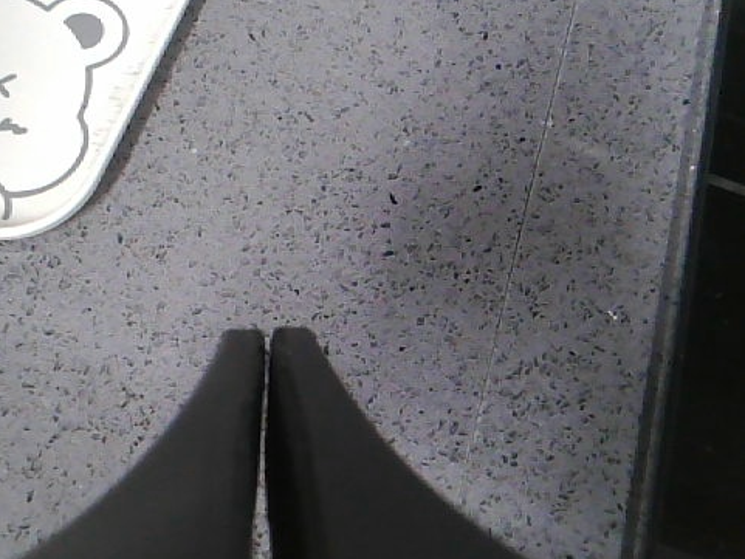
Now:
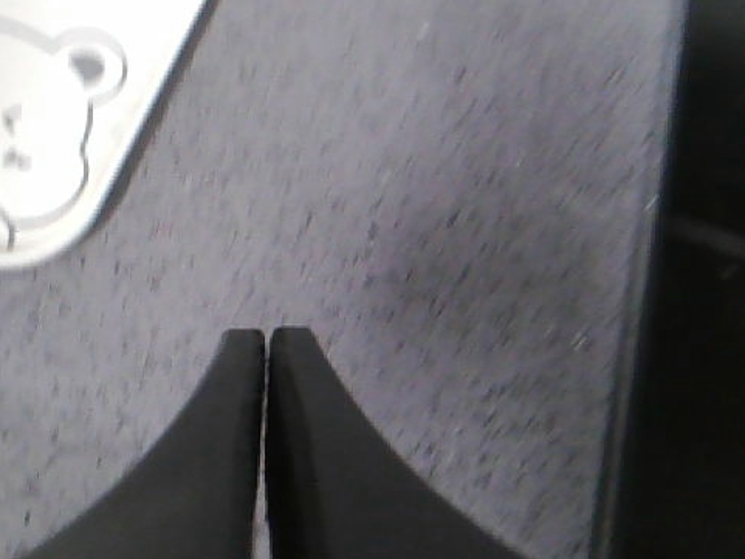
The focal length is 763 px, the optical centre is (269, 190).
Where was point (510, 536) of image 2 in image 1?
[538, 519]
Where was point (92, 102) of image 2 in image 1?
[90, 67]
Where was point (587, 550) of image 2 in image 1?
[623, 530]
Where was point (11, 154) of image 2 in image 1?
[6, 125]
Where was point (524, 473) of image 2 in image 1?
[556, 454]
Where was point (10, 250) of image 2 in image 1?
[6, 222]
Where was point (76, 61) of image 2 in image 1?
[74, 21]
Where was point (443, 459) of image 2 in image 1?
[468, 437]
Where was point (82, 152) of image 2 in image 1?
[81, 117]
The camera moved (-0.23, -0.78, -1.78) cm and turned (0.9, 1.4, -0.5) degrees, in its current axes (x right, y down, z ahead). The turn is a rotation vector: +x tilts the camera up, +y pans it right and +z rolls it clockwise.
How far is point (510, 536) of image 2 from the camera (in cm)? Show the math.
Match in image 1: (538, 519)
Lens distortion: small
Corrected for the turn = (538, 519) rotated by (-0.9, -1.4, 0.5) degrees = (516, 533)
Parallax in x = 516 - 510 = 6 px, too small to triangulate
Depth by eye ≈ 26.3 cm
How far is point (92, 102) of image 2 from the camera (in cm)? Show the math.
Match in image 1: (90, 67)
Lens distortion: small
Corrected for the turn = (90, 67) rotated by (-0.9, -1.4, 0.5) degrees = (72, 77)
Parallax in y = 77 - 102 = -25 px
Pixels from centre = 77 - 190 = -113 px
Depth = (focal length · move down - pixels from centre · move ahead) / parallax = (763 · (-0.78) - (-113) · (-1.78)) / (-25) = (-595.14 - 201.14) / (-25) = -796.28 / (-25) = 31.9 cm
